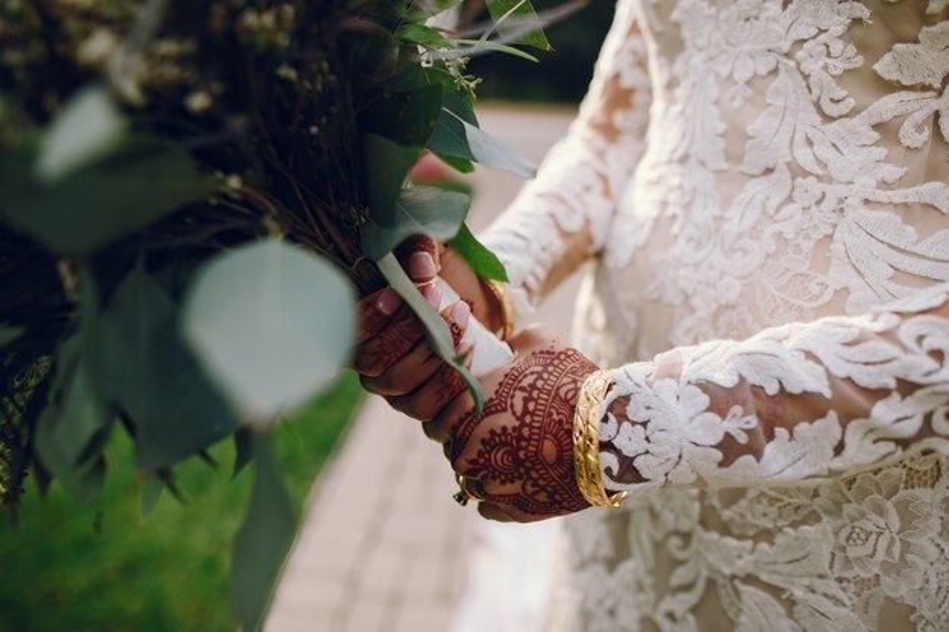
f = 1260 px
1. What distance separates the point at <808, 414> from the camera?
0.561 meters
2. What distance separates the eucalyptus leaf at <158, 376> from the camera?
0.458 meters
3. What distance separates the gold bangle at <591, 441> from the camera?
0.582 meters
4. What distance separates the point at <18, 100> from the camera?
0.424 meters
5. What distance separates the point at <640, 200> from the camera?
0.756 meters
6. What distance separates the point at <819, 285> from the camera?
0.634 meters
